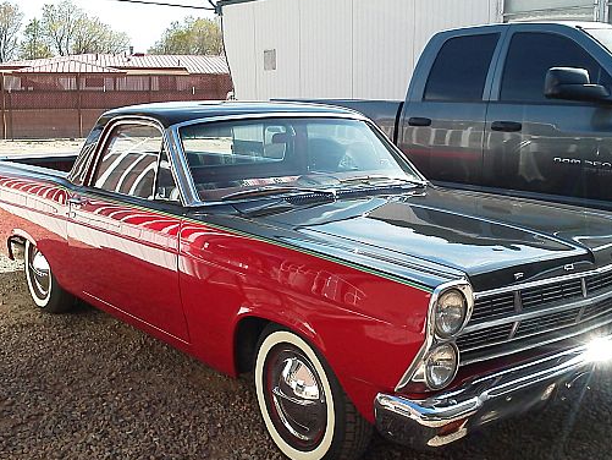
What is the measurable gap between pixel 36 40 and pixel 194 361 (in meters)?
67.0

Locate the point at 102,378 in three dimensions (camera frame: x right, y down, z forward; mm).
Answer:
(-1131, 824, 4319)

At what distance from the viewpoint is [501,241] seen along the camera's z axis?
3.16 metres

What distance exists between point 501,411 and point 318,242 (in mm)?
961

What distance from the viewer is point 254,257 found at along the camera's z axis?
3.24m

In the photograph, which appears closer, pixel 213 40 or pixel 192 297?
pixel 192 297

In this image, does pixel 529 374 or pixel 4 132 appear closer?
pixel 529 374

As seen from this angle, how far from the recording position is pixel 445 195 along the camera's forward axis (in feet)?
14.0

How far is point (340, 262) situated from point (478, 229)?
0.80m

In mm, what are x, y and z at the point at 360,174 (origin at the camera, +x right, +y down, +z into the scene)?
(307, -310, 4316)

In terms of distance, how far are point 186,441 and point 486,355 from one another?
1.50 meters

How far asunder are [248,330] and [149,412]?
31.7 inches

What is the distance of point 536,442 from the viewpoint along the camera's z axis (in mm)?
3497

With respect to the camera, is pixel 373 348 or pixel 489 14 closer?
pixel 373 348

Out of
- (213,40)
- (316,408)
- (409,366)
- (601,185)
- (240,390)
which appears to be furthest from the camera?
(213,40)

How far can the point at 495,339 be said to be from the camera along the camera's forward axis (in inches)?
114

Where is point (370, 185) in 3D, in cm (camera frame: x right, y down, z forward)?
(35, -24, 422)

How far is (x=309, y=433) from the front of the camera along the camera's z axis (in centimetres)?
324

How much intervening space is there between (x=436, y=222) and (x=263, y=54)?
10796mm

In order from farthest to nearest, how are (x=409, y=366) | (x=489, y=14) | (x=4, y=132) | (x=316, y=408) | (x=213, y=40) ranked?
1. (x=213, y=40)
2. (x=4, y=132)
3. (x=489, y=14)
4. (x=316, y=408)
5. (x=409, y=366)

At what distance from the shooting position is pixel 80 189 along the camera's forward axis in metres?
4.69

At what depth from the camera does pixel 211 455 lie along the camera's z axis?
135 inches

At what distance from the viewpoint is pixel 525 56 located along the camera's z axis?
562 centimetres
